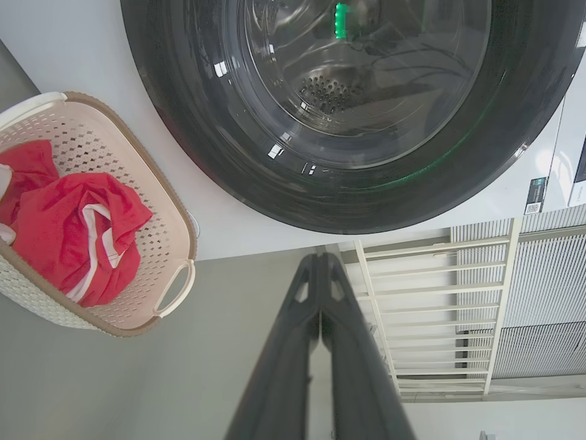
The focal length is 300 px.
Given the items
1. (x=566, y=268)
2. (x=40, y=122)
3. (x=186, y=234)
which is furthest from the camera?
(x=566, y=268)

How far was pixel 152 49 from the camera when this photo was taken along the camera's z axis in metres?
0.365

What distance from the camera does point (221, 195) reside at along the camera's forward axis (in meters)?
0.500

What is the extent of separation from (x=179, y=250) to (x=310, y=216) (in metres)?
0.246

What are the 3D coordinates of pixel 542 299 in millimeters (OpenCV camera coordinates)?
(1606, 511, 1720)

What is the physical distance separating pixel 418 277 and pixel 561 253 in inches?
31.42

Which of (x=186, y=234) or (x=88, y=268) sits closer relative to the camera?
(x=88, y=268)

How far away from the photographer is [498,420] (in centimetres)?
211.3

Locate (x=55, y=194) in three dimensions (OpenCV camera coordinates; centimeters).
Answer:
(-29.7, -3.1, 39.3)

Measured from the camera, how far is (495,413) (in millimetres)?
2151

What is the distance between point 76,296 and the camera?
399 millimetres

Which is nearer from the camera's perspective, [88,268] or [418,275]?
[88,268]

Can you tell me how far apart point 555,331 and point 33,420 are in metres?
2.687

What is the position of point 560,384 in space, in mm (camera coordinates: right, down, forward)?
(2166, 1332, 2083)

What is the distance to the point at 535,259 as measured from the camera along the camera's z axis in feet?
5.127

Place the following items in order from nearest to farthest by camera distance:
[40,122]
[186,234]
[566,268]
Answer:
[40,122] → [186,234] → [566,268]

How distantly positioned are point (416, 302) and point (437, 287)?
0.187 metres

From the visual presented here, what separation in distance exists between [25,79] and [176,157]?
237 mm

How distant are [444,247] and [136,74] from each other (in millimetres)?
1612

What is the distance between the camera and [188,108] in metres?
0.395

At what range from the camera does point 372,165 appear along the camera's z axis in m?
0.448

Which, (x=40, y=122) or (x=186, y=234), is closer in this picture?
(x=40, y=122)

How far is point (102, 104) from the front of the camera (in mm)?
406
